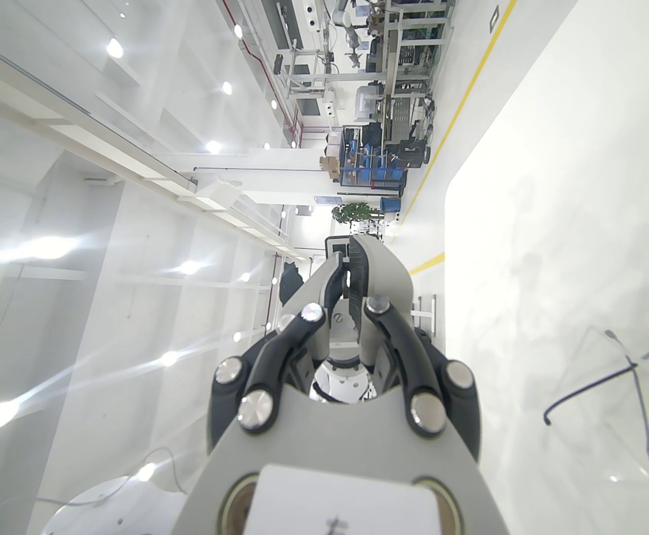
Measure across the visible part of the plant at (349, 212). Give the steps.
Physical size ≈ 105.4 cm
Endpoints: (332, 215), (370, 209)
Size in pixels = sqrt((370 - 332)^2 + (215 - 209)^2) = 38 px
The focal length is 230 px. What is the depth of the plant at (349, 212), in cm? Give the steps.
Distance = focal length * physical size / size in pixels = 230 * 105.4 / 38 = 637.9 cm
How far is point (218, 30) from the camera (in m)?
5.168
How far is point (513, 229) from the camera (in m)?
0.317
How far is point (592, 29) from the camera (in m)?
0.216
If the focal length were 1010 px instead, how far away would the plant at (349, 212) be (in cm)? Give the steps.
Distance = focal length * physical size / size in pixels = 1010 * 105.4 / 38 = 2801.4 cm
